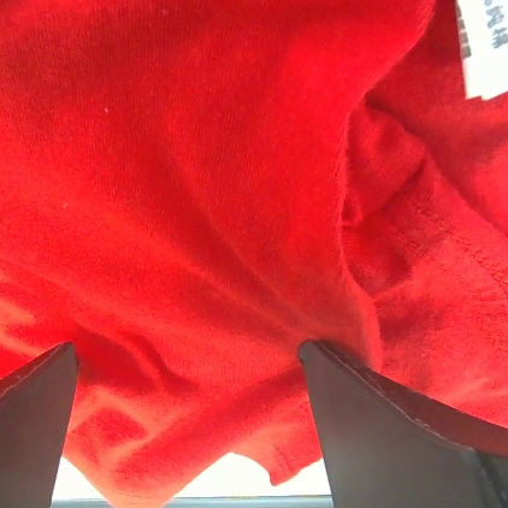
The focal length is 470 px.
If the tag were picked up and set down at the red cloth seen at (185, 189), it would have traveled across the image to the left.
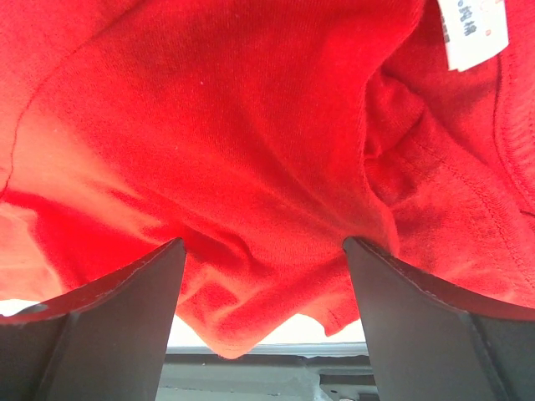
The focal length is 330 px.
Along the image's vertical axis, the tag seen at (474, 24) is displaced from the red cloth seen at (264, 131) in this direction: up.
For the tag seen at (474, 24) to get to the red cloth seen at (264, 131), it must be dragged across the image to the left.
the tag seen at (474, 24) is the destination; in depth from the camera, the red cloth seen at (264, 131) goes closer
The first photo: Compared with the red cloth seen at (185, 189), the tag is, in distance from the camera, closer.
